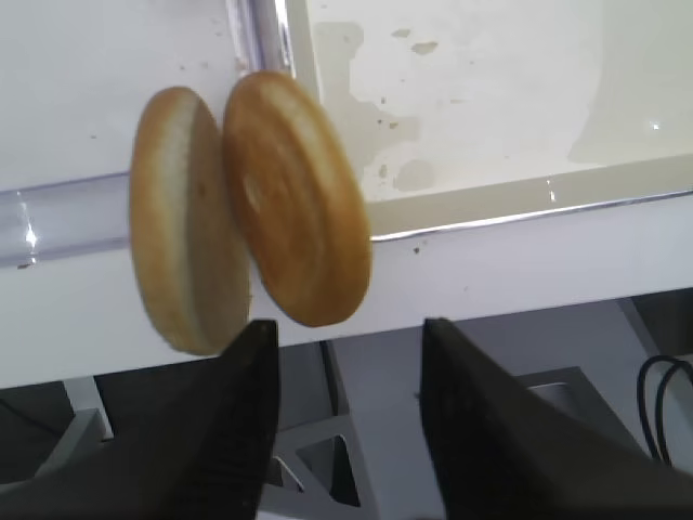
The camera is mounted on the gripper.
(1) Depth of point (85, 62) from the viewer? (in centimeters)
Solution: 22.3 cm
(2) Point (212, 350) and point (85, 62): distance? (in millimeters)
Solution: 138 mm
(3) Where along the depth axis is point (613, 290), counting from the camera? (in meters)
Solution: 0.274 m
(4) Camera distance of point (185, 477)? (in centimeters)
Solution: 6.1 cm
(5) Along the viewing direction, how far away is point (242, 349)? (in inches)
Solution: 3.9 in
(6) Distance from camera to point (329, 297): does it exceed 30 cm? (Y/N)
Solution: N
